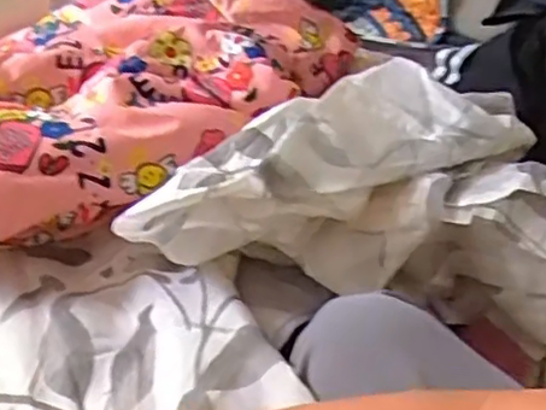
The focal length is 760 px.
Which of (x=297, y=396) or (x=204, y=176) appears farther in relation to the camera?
(x=204, y=176)

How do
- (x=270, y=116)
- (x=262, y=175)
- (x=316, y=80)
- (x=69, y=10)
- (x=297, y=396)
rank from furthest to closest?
(x=69, y=10)
(x=316, y=80)
(x=270, y=116)
(x=262, y=175)
(x=297, y=396)

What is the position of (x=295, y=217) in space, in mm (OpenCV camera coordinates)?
(18, 10, 607)

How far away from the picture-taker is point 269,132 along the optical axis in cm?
67.6

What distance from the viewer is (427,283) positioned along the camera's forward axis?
69.8cm

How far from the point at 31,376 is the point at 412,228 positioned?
0.335 metres

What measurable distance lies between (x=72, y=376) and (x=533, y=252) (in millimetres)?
382

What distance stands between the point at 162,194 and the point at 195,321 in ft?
0.350

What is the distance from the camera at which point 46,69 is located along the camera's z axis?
0.792 m

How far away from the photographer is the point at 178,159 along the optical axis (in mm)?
704

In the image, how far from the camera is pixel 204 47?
803 mm

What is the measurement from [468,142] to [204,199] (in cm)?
25.0

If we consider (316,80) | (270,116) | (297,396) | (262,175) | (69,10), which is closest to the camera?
(297,396)

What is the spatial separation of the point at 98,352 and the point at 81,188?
0.470 feet

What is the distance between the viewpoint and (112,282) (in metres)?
0.682

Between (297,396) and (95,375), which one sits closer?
(297,396)

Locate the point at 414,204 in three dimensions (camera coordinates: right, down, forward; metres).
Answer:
(0.118, -0.001, 0.655)

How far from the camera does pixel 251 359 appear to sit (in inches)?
22.48

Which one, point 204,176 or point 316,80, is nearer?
point 204,176

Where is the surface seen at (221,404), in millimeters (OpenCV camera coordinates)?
(-38, 146, 557)

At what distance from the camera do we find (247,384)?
0.560m

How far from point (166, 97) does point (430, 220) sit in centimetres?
29.0

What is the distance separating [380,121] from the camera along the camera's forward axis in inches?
27.17
